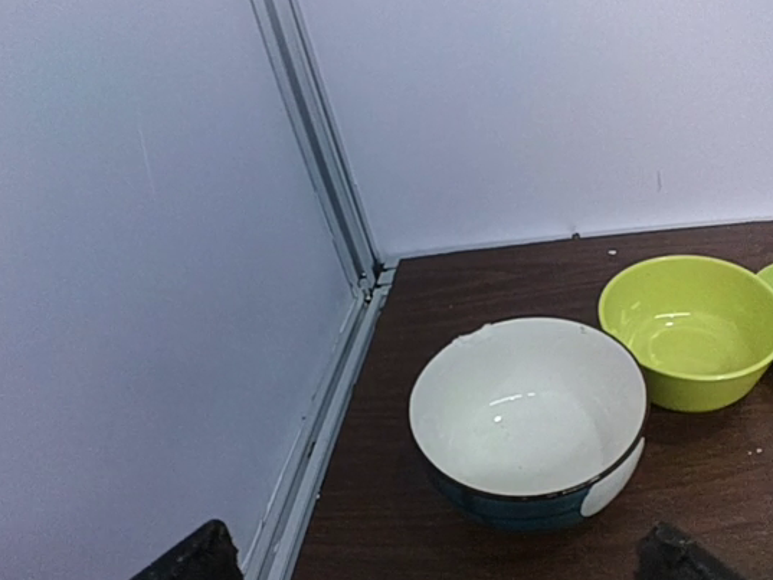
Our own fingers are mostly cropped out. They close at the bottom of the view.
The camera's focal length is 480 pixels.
<question>How far ahead of your fingertips is the lime green bowl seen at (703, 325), counting only the way the gripper faces?</question>
<answer>19.4 cm</answer>
<question>Relative to the hand, does the lime green bowl fall on the left or right?</question>
<answer>Right</answer>
